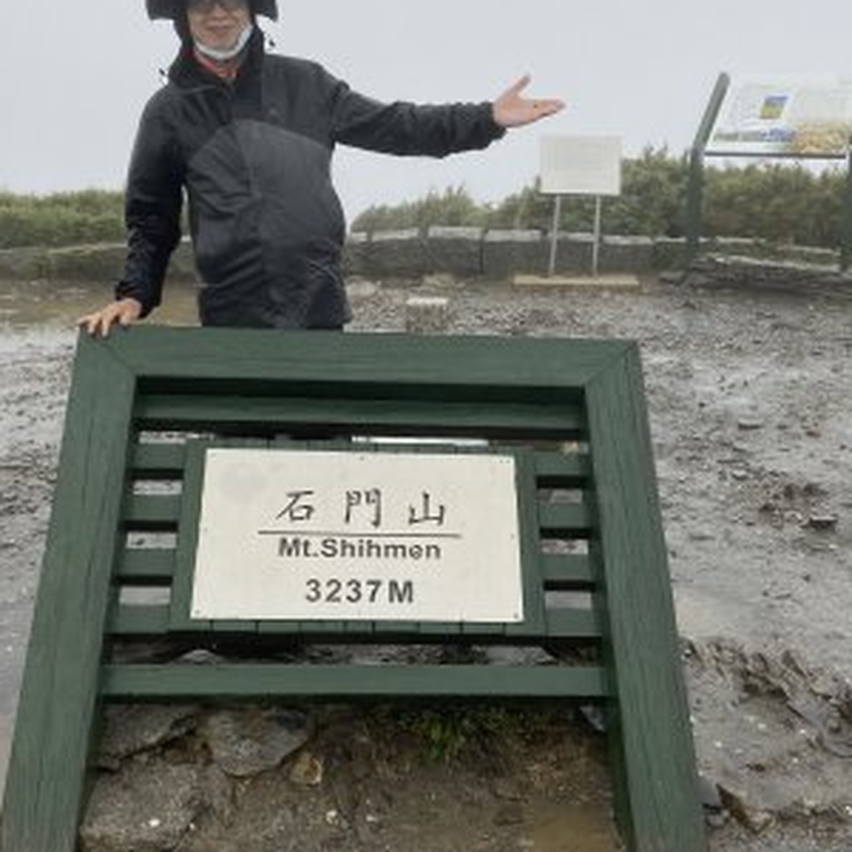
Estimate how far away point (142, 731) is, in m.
3.02
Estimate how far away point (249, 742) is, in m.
3.09
